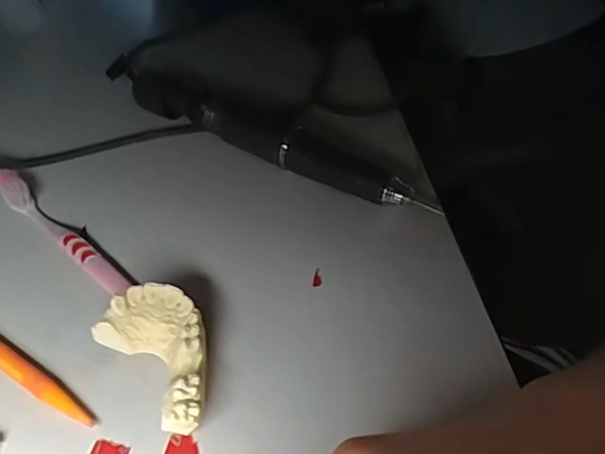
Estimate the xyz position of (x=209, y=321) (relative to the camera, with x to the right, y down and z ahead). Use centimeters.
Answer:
(-4.5, 4.6, 26.5)

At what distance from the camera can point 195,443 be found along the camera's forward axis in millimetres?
227

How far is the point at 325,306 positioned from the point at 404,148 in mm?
119

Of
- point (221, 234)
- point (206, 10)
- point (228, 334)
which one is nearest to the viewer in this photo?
point (228, 334)

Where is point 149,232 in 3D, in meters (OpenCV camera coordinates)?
(-0.083, 0.003, 0.301)

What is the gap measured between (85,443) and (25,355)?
0.183ft

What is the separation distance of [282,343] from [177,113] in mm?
170

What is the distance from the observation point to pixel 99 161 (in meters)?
0.34

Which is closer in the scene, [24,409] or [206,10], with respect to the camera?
[24,409]

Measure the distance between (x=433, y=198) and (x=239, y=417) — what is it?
15.6cm

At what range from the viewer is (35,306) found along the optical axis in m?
0.27

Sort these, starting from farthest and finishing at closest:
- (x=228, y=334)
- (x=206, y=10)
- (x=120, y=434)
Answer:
(x=206, y=10) > (x=228, y=334) > (x=120, y=434)

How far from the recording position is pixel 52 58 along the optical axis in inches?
17.62

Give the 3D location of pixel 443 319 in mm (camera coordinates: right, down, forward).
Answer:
(66, 43, 257)

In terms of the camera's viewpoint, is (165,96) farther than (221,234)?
Yes

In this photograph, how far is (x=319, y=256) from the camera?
28.4 cm

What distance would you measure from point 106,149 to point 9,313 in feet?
0.39

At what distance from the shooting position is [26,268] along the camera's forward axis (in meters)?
0.28

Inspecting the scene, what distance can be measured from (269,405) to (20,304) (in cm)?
13.7

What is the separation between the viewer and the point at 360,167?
0.30 meters

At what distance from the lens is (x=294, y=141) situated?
0.31 meters

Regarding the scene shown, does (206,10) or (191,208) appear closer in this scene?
(191,208)

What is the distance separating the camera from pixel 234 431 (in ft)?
0.75
